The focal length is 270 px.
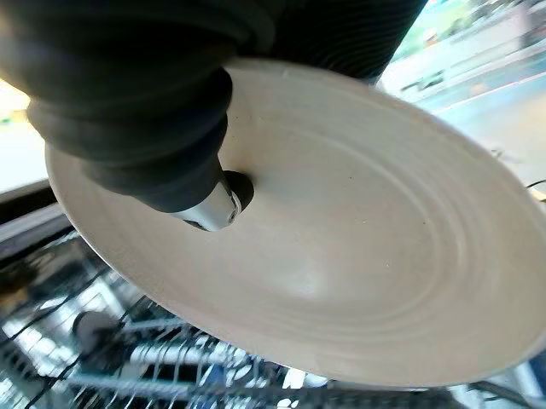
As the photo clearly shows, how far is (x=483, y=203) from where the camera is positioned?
0.077 m

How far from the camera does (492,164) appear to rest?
0.065 meters

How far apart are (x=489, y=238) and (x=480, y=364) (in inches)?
2.63

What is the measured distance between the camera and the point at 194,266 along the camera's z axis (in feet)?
0.633

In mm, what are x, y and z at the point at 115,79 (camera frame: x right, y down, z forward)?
(-25, -24, 47)

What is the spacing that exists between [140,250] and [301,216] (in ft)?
0.369

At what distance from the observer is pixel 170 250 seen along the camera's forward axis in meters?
0.183

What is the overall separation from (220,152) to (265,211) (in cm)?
4.1

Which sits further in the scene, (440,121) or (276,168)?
(276,168)

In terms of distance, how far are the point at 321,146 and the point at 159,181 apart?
2.01 inches

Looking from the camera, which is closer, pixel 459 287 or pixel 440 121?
pixel 440 121

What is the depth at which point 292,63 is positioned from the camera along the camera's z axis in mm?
65

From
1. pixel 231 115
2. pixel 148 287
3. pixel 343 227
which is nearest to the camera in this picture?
pixel 231 115

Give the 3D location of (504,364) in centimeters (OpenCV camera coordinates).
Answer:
(9.7, 5.8, 10.6)

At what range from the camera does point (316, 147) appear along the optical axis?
0.089 metres

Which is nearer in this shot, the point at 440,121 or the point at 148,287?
the point at 440,121

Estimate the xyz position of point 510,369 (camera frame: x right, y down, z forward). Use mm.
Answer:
(99, 60, 105)

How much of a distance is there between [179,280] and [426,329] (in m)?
0.158

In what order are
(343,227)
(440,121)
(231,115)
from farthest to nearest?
1. (343,227)
2. (231,115)
3. (440,121)

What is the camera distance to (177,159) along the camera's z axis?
65mm

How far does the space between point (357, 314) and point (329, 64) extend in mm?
144

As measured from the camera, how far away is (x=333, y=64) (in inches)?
2.94

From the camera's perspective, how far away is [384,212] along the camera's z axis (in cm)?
10.4
